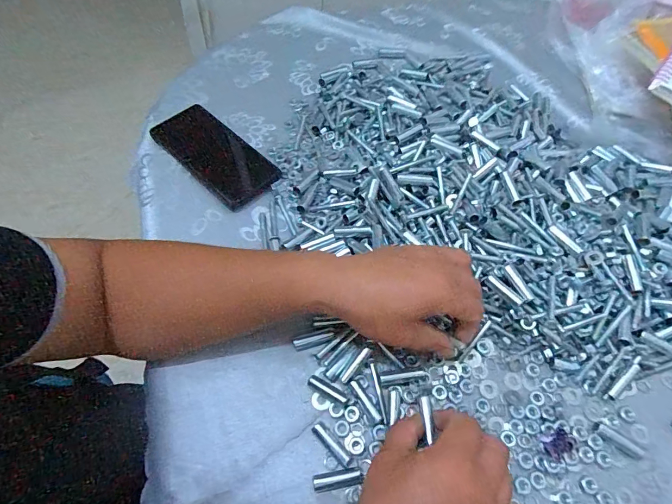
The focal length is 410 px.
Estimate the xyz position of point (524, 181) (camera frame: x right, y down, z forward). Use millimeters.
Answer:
(214, -80, 462)

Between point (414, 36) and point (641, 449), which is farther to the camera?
point (414, 36)

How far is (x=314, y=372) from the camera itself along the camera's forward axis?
0.370 metres

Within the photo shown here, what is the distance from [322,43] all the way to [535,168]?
1.203 feet

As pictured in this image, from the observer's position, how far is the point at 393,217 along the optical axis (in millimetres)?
445

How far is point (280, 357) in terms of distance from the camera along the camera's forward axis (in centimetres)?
37.6

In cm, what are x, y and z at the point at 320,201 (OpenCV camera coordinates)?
(-1.8, -5.7, 45.8)

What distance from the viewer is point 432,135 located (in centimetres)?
48.8

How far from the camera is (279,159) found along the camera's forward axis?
49.3 cm

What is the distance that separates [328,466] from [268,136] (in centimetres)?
38.0

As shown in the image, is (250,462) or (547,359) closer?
(250,462)

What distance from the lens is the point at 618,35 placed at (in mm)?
597

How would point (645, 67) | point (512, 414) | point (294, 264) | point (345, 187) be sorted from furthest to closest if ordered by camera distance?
point (645, 67)
point (345, 187)
point (512, 414)
point (294, 264)

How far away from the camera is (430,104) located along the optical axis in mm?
531

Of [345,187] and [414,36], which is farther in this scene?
[414,36]

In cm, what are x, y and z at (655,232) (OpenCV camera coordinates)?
(34.1, -2.1, 43.4)

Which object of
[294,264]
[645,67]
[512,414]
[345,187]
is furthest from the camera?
[645,67]

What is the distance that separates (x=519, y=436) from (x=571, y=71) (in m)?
0.539

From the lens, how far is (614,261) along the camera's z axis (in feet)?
1.335

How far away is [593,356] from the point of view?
14.98 inches

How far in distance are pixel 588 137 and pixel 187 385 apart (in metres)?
0.576

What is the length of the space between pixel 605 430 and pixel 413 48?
55.9cm

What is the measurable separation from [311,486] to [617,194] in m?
0.460
